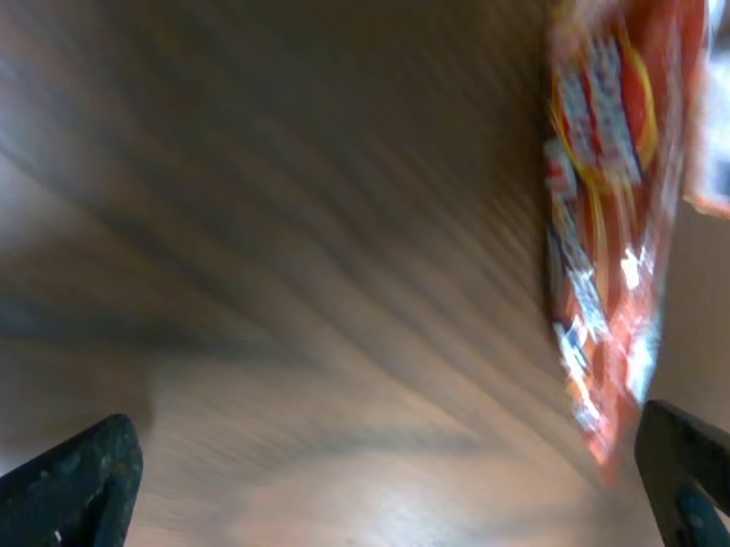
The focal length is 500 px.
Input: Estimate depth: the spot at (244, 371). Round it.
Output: The camera is 0.11 m from the spot at (244, 371).
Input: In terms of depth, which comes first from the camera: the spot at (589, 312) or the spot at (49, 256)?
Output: The spot at (49, 256) is closest.
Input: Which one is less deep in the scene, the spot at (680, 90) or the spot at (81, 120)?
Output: Going with the spot at (81, 120).
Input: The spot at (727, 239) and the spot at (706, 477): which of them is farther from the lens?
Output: Probably the spot at (727, 239).
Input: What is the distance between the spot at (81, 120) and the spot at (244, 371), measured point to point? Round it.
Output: approx 0.06 m
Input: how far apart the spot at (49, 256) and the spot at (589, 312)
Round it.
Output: I'd say 0.14 m.
